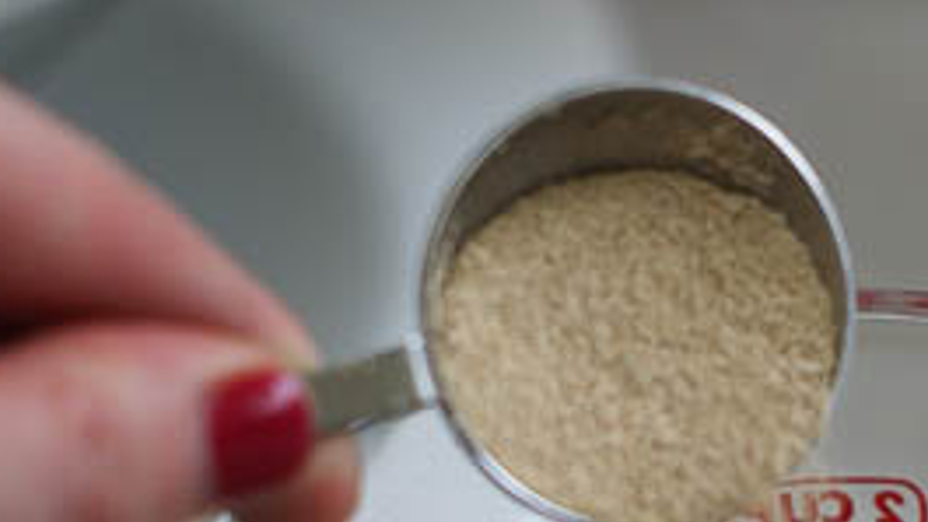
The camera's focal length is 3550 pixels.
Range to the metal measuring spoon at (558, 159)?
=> ~13.8in
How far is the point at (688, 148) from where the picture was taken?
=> ~13.9in
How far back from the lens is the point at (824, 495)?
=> ~14.5in
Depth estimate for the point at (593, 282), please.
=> ~13.6in
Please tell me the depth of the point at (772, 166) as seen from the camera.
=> ~13.7in
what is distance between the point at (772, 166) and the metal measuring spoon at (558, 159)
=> ~0.8in
